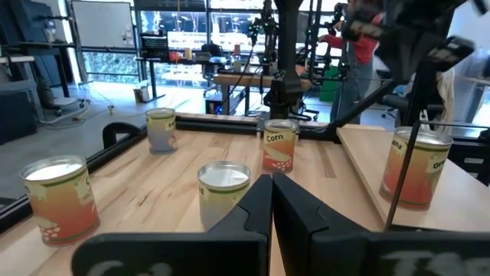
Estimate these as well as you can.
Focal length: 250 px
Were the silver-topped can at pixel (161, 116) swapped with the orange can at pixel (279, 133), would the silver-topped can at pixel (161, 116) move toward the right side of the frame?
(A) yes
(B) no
(A) yes

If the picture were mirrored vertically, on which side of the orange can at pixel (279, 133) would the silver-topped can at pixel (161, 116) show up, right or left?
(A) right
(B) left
(B) left

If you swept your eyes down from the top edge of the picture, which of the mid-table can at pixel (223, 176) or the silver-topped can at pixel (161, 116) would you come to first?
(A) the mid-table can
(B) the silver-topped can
(B) the silver-topped can

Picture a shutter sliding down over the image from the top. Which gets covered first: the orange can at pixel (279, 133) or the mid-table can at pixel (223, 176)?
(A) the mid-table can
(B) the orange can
(B) the orange can

